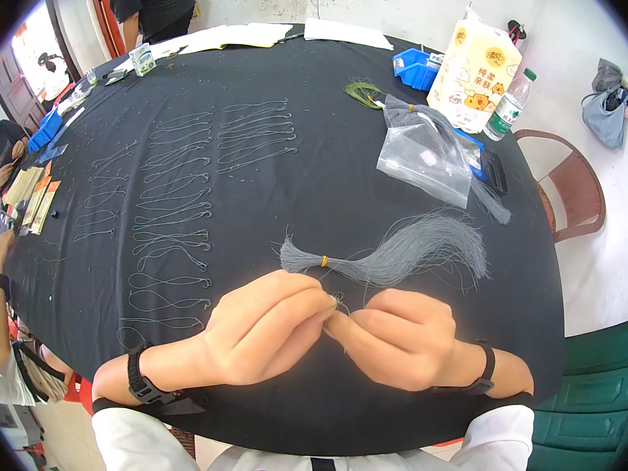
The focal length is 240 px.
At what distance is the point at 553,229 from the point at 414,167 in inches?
37.95

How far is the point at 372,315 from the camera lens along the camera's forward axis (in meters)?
0.136

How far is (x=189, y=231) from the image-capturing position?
300 millimetres

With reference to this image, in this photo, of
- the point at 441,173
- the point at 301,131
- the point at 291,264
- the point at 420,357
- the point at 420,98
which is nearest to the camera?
the point at 420,357

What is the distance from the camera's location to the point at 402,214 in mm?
335

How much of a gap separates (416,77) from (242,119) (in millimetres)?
409

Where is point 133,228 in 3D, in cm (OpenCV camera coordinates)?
(-27.2, -1.2, 29.0)

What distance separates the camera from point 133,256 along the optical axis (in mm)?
275

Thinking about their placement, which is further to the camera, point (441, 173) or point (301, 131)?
point (301, 131)

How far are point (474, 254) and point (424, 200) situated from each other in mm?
119

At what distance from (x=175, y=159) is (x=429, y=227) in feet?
1.386

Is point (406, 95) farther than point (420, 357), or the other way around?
point (406, 95)

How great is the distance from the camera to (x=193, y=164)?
343mm

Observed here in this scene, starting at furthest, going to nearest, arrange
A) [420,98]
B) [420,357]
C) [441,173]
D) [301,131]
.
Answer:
[420,98] → [301,131] → [441,173] → [420,357]

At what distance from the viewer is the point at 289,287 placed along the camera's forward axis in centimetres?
12.7

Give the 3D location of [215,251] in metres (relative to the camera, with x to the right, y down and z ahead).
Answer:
(-0.126, 0.020, 0.291)

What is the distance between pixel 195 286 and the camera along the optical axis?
0.271 m

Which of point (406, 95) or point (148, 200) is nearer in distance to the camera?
point (148, 200)

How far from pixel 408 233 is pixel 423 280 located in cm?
7.1

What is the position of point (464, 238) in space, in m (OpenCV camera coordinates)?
(0.234, 0.003, 0.324)

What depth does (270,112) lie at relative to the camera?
401 mm

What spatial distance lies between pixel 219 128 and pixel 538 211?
0.690m

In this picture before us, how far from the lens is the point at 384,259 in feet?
0.999
